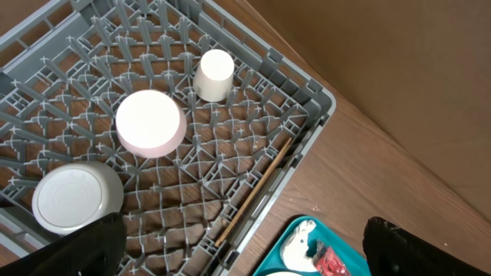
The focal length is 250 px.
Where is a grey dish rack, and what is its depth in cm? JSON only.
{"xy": [126, 45], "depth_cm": 47.9}
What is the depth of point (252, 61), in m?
0.520
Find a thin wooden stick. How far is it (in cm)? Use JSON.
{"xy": [281, 152], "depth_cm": 50.8}
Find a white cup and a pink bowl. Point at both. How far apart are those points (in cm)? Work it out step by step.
White cup: at (213, 76), depth ≈ 41.9 cm
Pink bowl: at (150, 117), depth ≈ 40.1 cm
Difference across the image ≈ 12.2 cm
Depth difference = 41.9 − 40.1 = 1.8 cm
Total distance = √(difference across the image² + depth difference²) = √(12.2² + 1.8²) = 12.3 cm
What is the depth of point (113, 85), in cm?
48.3
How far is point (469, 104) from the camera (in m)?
0.411
